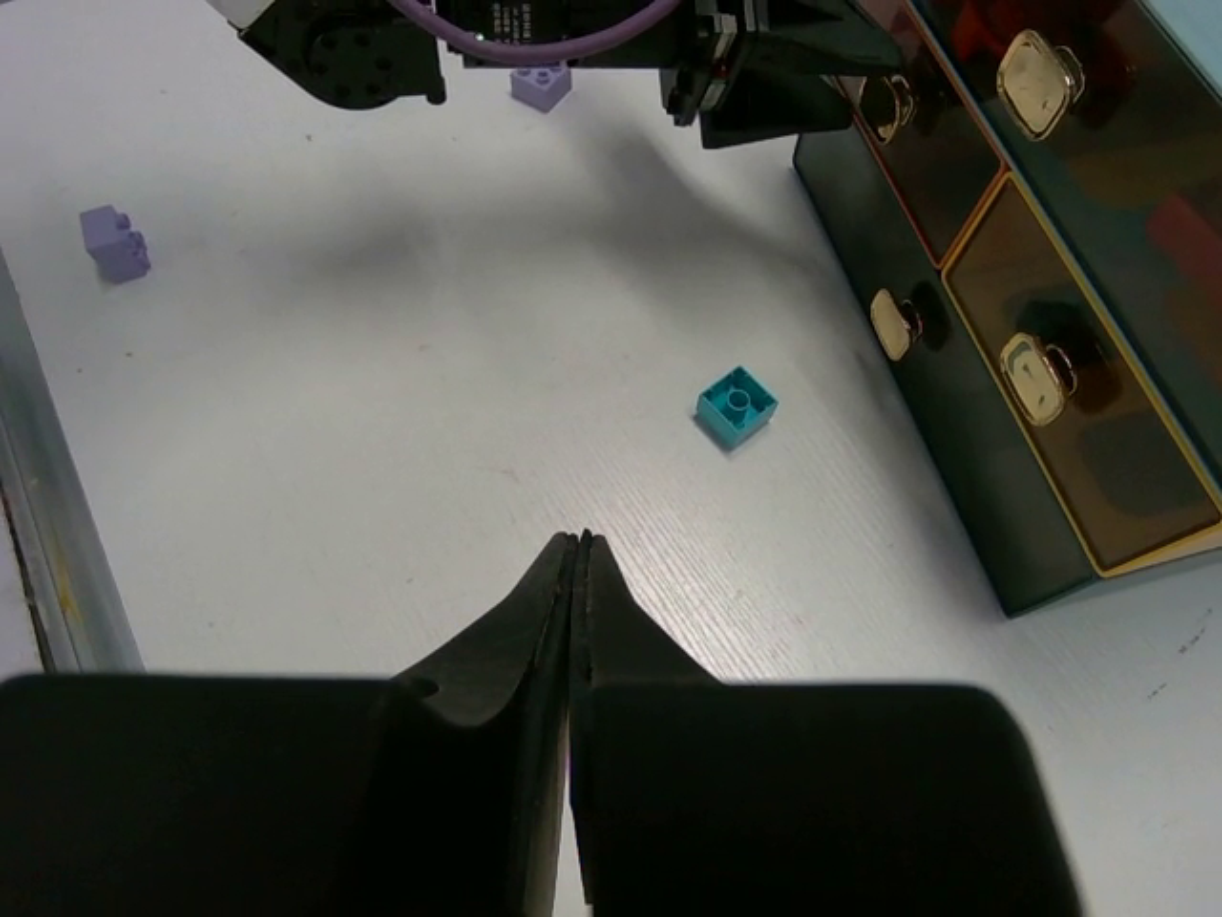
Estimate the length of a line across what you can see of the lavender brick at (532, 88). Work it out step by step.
Actual span ≈ 4.2 cm
Endpoints: (510, 88), (569, 88)
Span in pixels = 569 − 510 = 59 px
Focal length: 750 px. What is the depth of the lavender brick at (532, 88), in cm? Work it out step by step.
Depth = focal length × actual span ÷ span in pixels = 750 × 4.2 ÷ 59 = 53.4 cm
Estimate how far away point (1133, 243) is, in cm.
26.1
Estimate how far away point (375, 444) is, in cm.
42.5
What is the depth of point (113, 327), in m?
0.454
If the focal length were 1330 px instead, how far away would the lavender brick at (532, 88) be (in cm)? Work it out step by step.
Depth = focal length × actual span ÷ span in pixels = 1330 × 4.2 ÷ 59 = 94.7 cm
